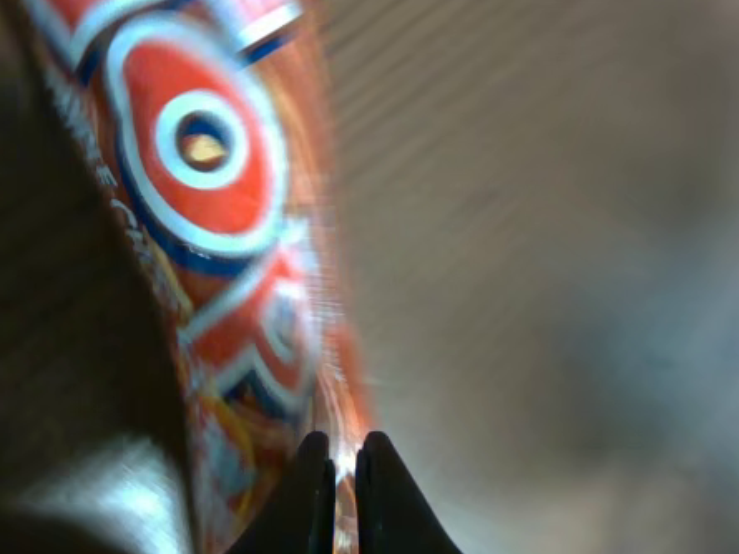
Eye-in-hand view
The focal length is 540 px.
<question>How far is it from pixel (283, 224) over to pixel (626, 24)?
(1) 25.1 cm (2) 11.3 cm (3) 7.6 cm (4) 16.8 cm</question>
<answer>(2) 11.3 cm</answer>
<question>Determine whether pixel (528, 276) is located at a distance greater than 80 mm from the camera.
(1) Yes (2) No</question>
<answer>(1) Yes</answer>
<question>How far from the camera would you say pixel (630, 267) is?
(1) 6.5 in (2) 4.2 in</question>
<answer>(1) 6.5 in</answer>
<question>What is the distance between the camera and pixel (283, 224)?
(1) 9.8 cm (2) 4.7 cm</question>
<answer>(1) 9.8 cm</answer>
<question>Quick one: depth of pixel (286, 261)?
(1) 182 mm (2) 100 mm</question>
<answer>(2) 100 mm</answer>
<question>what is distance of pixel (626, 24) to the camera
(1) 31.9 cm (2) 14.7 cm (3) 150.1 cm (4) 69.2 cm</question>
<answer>(2) 14.7 cm</answer>
